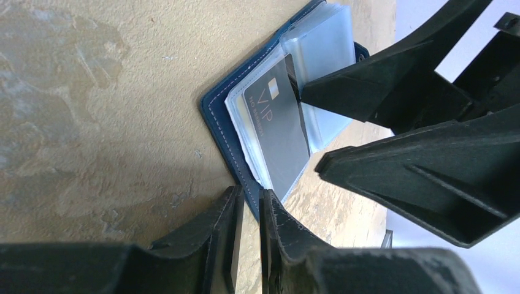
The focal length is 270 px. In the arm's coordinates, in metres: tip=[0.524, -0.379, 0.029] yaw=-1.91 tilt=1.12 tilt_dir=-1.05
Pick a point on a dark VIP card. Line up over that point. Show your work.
Dark VIP card: at (270, 95)
Spot straight below the gripper: (234, 188)
Gap right in the picture ~ 0.016 m
Gap up in the picture ~ 0.054 m
Picture right, in the arm's axes = (cos(yaw), sin(yaw)) = (cos(-1.91), sin(-1.91)) = (-0.333, -0.943)
Picture up, in the arm's axes = (-sin(yaw), cos(yaw)) = (0.943, -0.333)
Move = gap right * picture right + gap up * picture up = 0.016 * (-0.333, -0.943) + 0.054 * (0.943, -0.333) = (0.046, -0.033) m
New position = tip + move = (0.524, -0.379) + (0.046, -0.033) = (0.570, -0.412) m
Distance to move = sqrt(0.046**2 + (-0.033)**2) = 0.057 m
Lined up before the move (within 0.02 m)? 0.057 >= 0.02, so no
